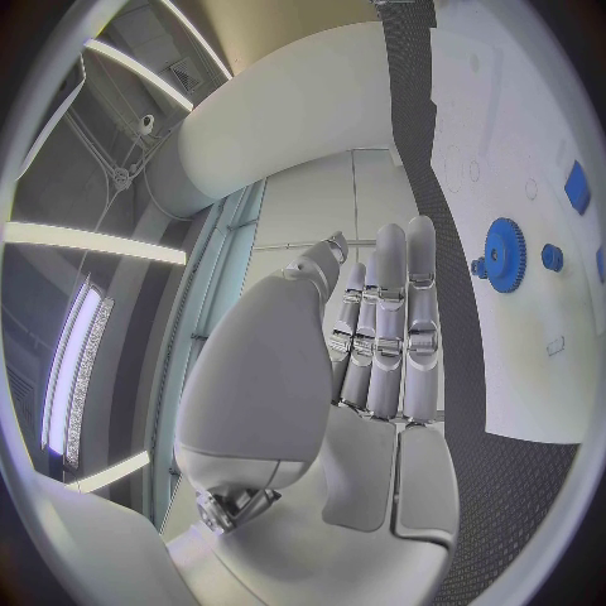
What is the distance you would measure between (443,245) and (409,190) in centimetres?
107.1

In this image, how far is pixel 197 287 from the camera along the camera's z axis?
64.28 inches

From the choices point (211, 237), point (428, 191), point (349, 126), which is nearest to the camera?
point (428, 191)

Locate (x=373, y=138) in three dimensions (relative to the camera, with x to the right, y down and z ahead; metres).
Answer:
(0.413, -0.819, 0.822)

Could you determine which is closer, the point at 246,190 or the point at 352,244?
the point at 352,244

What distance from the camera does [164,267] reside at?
1479 millimetres

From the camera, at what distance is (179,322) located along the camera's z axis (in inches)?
56.30

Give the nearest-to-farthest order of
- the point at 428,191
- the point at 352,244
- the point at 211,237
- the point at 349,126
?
1. the point at 428,191
2. the point at 349,126
3. the point at 352,244
4. the point at 211,237

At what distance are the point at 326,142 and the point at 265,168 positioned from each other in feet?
1.591

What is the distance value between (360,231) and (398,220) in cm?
27.1

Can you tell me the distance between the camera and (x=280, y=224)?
55.63 inches

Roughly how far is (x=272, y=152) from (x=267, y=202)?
56.6 centimetres

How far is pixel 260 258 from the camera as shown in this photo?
4.639ft

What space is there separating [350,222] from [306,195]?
0.477 meters

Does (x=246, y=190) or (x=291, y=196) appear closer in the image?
(x=291, y=196)

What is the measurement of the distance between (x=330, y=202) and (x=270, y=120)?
65.0 centimetres

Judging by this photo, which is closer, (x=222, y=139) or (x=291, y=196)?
(x=222, y=139)

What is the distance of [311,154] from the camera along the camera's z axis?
0.996m

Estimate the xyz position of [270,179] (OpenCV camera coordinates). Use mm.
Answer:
(-363, -1046, 1603)

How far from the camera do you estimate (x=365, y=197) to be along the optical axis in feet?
3.722

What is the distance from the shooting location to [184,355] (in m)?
1.459

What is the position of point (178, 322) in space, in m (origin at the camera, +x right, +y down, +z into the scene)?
(-1.248, 0.139, 1.425)

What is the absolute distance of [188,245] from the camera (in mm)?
1585
